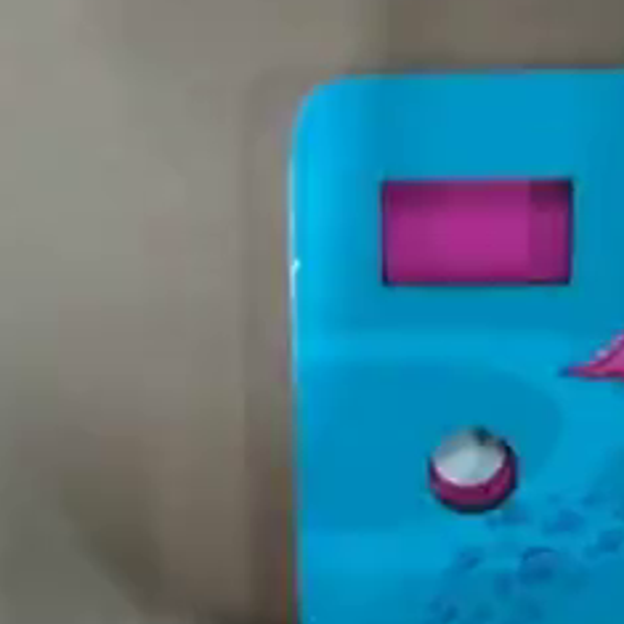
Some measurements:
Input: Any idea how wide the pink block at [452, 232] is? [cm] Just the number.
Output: 1.3
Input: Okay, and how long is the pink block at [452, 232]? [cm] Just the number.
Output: 2.4
